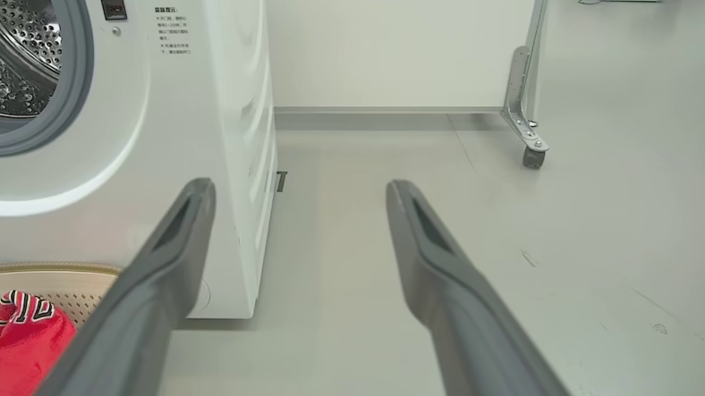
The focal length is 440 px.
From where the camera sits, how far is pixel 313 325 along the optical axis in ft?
1.96

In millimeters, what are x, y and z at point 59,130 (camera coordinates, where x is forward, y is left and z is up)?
(410, 298, 68)

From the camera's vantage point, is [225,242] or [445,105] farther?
[445,105]

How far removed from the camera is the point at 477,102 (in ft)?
3.48

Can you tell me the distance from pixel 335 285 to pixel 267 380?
18.1 centimetres

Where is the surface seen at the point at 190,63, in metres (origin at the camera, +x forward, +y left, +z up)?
(0.372, 0.143, 0.119)

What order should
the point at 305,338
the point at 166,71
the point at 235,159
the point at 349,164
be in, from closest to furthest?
the point at 166,71, the point at 235,159, the point at 305,338, the point at 349,164

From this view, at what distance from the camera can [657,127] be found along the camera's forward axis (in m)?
1.14

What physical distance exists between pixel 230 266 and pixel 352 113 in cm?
63.7

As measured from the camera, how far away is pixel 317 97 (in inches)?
40.31

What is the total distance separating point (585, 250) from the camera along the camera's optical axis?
756 mm

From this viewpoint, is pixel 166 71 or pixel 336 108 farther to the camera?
pixel 336 108

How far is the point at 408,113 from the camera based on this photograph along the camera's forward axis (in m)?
1.07

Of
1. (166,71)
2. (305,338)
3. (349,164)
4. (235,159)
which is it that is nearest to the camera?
(166,71)

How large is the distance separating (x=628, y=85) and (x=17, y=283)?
156.2cm

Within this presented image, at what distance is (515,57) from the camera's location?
1.01 metres

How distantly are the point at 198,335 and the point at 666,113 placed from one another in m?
1.24

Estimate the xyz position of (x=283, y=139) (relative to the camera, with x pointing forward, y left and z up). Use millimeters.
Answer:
(1074, 172, 142)

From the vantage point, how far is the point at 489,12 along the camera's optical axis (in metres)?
0.95

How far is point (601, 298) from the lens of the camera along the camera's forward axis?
67.0 centimetres

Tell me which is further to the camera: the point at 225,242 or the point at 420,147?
the point at 420,147

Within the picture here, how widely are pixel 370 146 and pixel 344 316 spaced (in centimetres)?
51.8

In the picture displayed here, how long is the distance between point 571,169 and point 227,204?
77.2 cm
